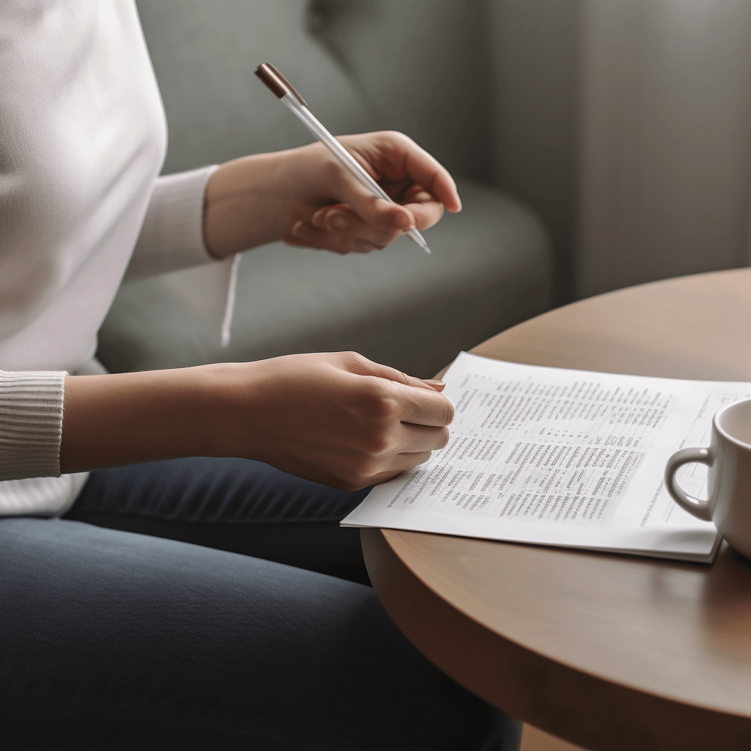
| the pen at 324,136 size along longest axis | 14.0 centimetres |
